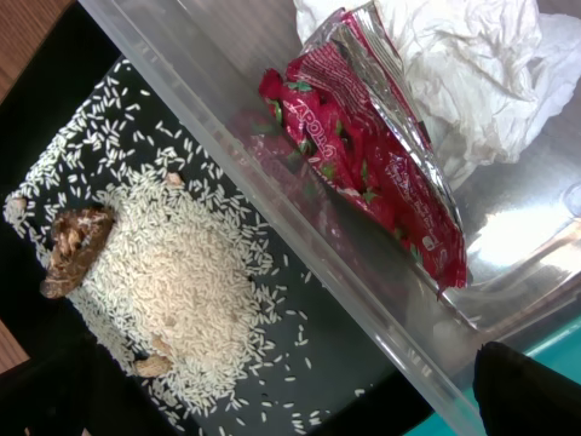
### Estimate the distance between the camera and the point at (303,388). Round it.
23 centimeters

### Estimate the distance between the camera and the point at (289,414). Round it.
24 centimeters

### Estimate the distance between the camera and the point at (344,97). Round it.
17 centimeters

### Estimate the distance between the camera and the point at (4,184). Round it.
27 centimeters

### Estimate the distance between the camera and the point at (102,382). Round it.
26 centimeters

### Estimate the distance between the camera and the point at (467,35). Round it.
16 centimeters

